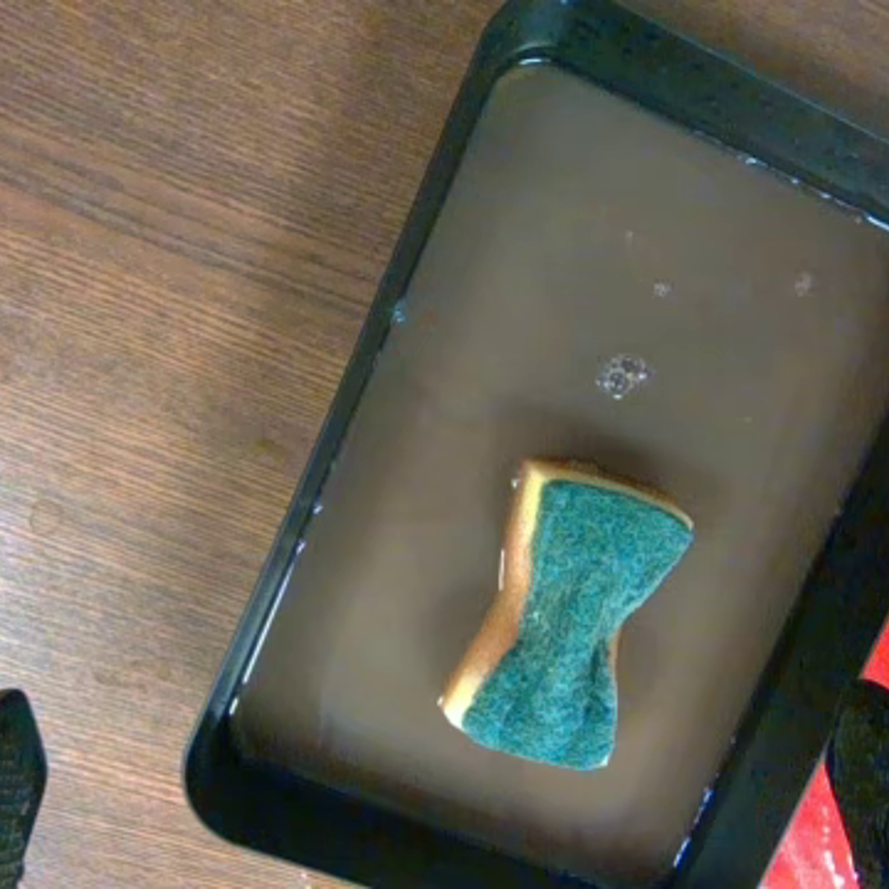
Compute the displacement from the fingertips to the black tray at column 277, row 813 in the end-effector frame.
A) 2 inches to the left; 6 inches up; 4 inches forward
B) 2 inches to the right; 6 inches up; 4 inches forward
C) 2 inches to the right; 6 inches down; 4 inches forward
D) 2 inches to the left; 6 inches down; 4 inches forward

D)

